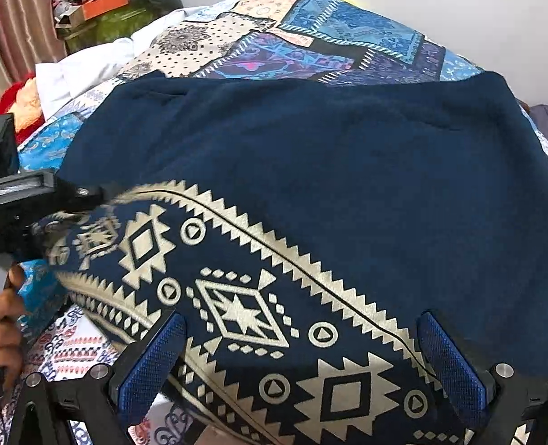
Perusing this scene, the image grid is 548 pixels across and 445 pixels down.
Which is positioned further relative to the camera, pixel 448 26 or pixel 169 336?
pixel 448 26

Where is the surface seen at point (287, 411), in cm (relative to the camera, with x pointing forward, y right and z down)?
(8.8, 0.3, 7.2)

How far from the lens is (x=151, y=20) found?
1.164 metres

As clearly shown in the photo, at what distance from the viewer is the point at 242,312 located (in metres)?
0.110

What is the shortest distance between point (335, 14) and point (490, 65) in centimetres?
100.1

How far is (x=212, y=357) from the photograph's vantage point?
0.101 metres

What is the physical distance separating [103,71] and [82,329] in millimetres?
525

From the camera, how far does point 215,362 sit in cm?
10.0

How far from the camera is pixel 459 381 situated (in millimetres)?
61

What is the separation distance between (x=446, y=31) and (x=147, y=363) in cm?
140.6

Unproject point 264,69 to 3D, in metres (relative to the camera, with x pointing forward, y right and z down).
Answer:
(0.385, -0.020, -0.239)

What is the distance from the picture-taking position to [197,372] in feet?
0.325

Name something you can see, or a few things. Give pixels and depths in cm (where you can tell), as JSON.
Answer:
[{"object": "bed", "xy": [343, 30], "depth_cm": 41.3}, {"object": "navy garment", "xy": [321, 161]}]

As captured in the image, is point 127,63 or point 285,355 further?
point 127,63

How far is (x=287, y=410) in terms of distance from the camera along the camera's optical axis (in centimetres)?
8.8

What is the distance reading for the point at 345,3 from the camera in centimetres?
43.6

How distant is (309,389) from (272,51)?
472mm

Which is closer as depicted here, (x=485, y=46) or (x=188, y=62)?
(x=188, y=62)
